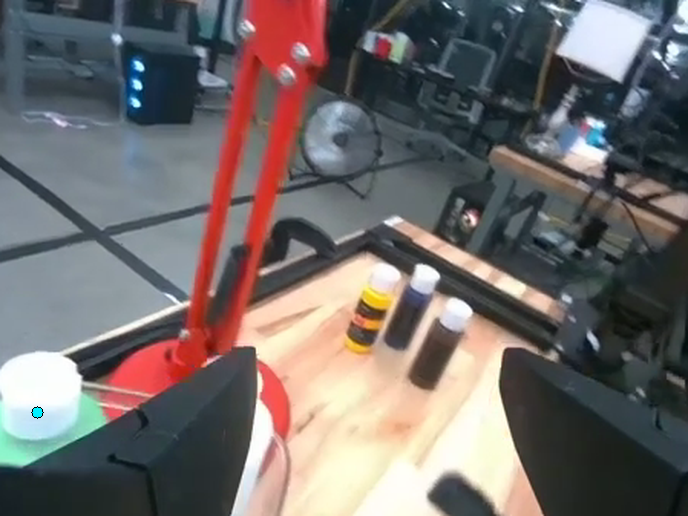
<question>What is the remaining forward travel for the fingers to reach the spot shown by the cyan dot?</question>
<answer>~60 mm</answer>
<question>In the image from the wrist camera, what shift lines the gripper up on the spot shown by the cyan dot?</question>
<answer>left 126 mm and down 55 mm</answer>
